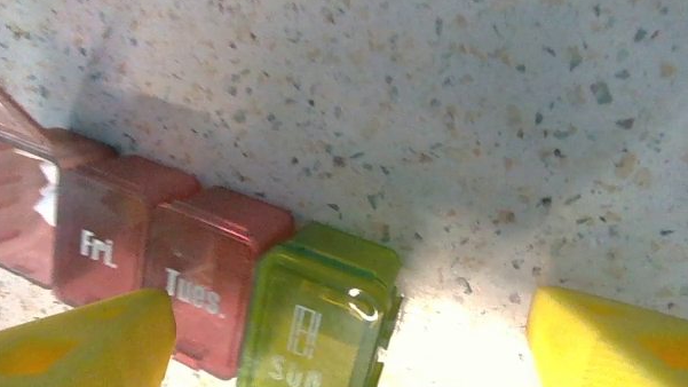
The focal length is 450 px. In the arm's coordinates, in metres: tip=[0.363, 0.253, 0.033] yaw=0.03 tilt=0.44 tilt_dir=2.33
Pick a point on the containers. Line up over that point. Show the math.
Containers: pixel (171, 255)
Where the gripper would land: (349, 310)
Error right in the image ≈ -0.042 m
Error up in the image ≈ 0.008 m
Image right, in the arm's axes = (cos(yaw), sin(yaw)) = (cos(0.03), sin(0.03)) = (1.000, 0.030)
Image up, in the arm's axes = (-sin(yaw), cos(yaw)) = (-0.030, 1.000)
Move = error right × image right + error up × image up = -0.042 × (1.000, 0.030) + 0.008 × (-0.030, 1.000) = (-0.042, 0.007) m
Target = tip + move = (0.363, 0.253) + (-0.042, 0.007) = (0.321, 0.260) m
Distance to move = √((-0.042)² + 0.007²) = 0.043 m
Lined up already (within 0.02 m)? 0.043 ≥ 0.02, so no
